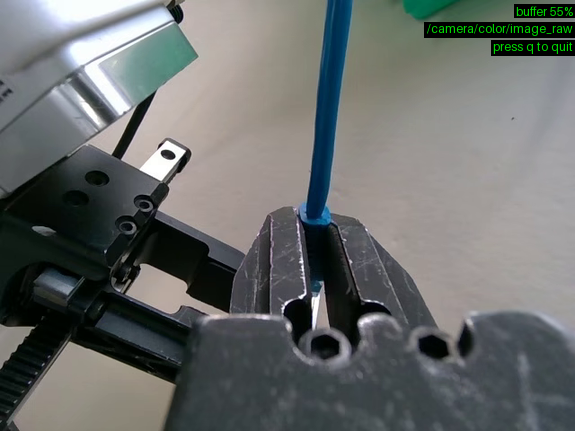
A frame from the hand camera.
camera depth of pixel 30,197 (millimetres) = 86
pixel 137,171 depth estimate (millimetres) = 109
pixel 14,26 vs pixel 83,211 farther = pixel 83,211
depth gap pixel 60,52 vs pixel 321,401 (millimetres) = 25
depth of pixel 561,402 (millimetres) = 35
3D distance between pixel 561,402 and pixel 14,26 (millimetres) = 93
